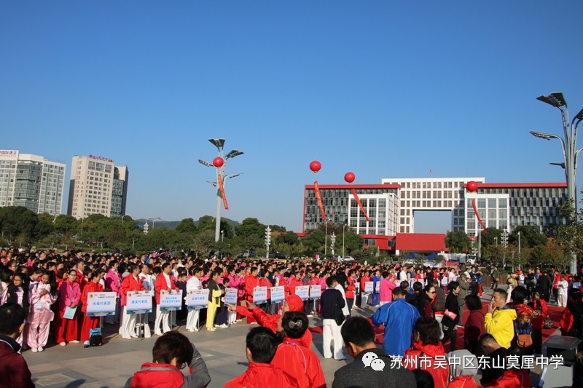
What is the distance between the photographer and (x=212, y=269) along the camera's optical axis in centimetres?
1402

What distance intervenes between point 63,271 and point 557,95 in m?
24.7

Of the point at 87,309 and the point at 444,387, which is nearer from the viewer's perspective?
the point at 444,387

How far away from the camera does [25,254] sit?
18.0 meters

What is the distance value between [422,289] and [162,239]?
46758 mm

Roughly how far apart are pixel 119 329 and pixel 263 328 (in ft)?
29.2

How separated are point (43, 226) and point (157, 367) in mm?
75470

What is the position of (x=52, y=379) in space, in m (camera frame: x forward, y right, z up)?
(7.23, -3.68, -2.85)

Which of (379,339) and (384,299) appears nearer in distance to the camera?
(379,339)

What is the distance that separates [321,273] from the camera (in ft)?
56.9

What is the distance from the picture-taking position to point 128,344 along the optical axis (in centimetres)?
1009

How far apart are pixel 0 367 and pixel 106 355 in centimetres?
593

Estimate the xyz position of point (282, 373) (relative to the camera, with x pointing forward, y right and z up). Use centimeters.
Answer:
(366, -7, -140)

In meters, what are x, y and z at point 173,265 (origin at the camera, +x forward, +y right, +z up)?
(15.49, -3.87, -2.35)

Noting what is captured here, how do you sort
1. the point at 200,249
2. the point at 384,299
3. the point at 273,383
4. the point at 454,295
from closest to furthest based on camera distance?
1. the point at 273,383
2. the point at 454,295
3. the point at 384,299
4. the point at 200,249

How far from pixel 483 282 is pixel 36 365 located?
30.3m

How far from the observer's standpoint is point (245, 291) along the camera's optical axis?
44.1 ft

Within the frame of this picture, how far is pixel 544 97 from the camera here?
2502 cm

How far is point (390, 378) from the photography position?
3156 mm

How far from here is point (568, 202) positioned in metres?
19.1

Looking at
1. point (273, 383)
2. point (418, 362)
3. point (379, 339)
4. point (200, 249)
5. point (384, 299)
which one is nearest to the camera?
point (273, 383)

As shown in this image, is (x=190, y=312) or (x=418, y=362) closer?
(x=418, y=362)

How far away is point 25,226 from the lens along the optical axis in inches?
2633
